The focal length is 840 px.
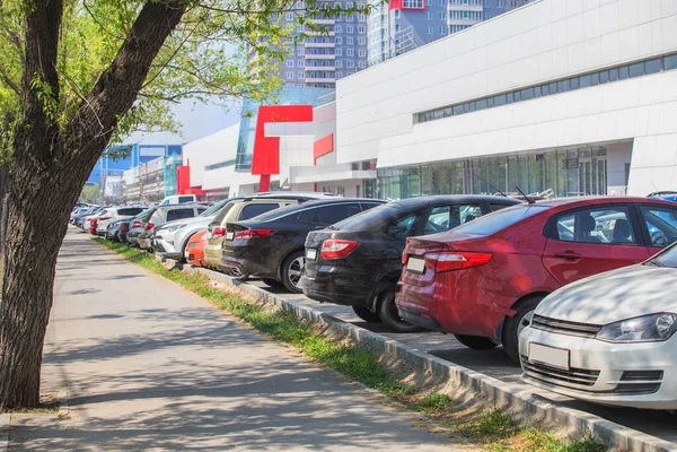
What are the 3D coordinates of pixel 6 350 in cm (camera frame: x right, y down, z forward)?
(-265, 99, 666)

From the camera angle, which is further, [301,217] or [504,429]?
[301,217]

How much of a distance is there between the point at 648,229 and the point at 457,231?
1.77 m

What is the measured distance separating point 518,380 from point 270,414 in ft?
6.93

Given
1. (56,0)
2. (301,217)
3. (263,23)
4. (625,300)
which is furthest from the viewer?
(301,217)

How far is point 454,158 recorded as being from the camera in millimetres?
53281

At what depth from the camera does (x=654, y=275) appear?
5695 millimetres

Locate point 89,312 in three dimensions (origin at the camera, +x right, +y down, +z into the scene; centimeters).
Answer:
(-401, 139, 1347)

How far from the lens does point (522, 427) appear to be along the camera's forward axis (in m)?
5.67

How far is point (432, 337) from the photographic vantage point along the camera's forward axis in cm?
941

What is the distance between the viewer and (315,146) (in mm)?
78188

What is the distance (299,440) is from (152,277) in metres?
14.6

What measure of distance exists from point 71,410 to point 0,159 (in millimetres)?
21711

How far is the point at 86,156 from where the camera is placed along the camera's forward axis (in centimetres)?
669

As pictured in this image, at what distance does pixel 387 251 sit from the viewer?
976 cm

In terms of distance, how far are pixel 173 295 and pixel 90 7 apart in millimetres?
7085

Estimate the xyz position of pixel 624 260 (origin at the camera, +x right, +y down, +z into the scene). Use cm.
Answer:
(260, 31, 758)

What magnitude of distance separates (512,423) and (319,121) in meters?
73.7

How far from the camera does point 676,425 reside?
18.0 ft

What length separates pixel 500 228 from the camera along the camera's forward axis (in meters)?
7.53

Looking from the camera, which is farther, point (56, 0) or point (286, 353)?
point (286, 353)

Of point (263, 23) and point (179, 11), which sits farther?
point (263, 23)

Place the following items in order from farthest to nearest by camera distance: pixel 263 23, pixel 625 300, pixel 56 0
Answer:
pixel 263 23, pixel 56 0, pixel 625 300
